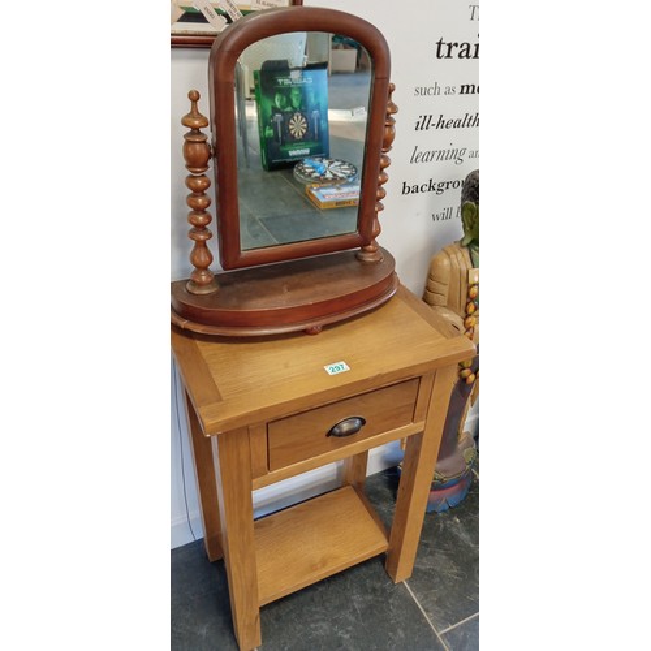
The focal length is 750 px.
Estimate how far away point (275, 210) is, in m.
1.573
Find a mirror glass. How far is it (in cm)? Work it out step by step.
Pixel: (300, 136)
Endpoints: (289, 242), (313, 31)
Size in the image = √((313 - 289)² + (242 - 31)²) = 212 px
Real size ≈ 42.8 cm
Depth = focal length · real size / size in the image = 750 · 42.8 / 212 = 151.4 cm
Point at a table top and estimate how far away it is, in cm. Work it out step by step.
Pixel: (305, 360)
Endpoints: (188, 388), (464, 336)
Size in the image = √((464 - 188)² + (388 - 336)²) = 281 px
Real size ≈ 56.7 cm
Depth = focal length · real size / size in the image = 750 · 56.7 / 281 = 151.3 cm
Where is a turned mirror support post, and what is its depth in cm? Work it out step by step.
Pixel: (197, 199)
Endpoints: (194, 90), (202, 293)
Size in the image = √((202 - 194)² + (293 - 90)²) = 203 px
Real size ≈ 40.1 cm
Depth = focal length · real size / size in the image = 750 · 40.1 / 203 = 148.2 cm
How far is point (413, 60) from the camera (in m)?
1.739
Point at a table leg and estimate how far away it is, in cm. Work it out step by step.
Pixel: (417, 481)
Endpoints: (393, 580), (445, 369)
Size in the image = √((445 - 393)² + (580 - 369)²) = 217 px
Real size ≈ 53.6 cm
Depth = focal length · real size / size in the image = 750 · 53.6 / 217 = 185.3 cm
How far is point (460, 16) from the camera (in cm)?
173.1
